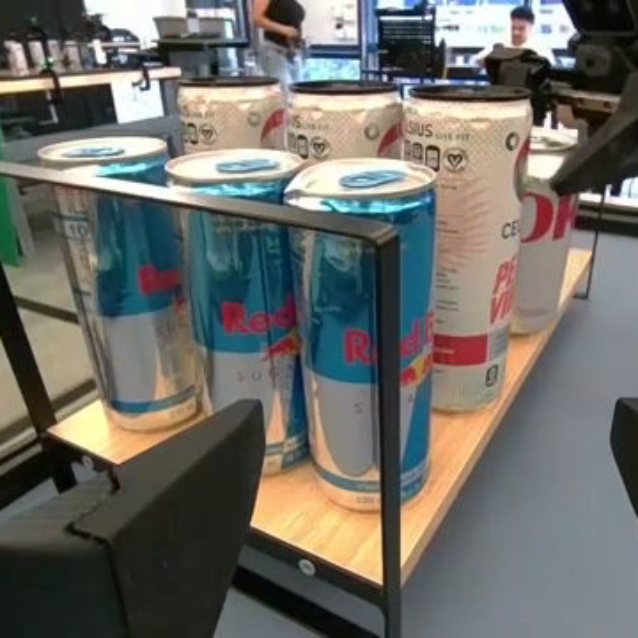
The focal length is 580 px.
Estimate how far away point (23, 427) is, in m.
1.84
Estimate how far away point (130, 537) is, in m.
0.06
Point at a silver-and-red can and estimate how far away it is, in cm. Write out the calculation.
Position in the image: (550, 210)
Endpoints: (538, 330), (557, 130)
Apparent size = sqrt((557 - 538)^2 + (330 - 130)^2) = 201 px
Actual size: about 11.9 cm
Depth = focal length * actual size / apparent size = 580 * 11.9 / 201 = 34.3 cm
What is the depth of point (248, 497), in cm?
9.8
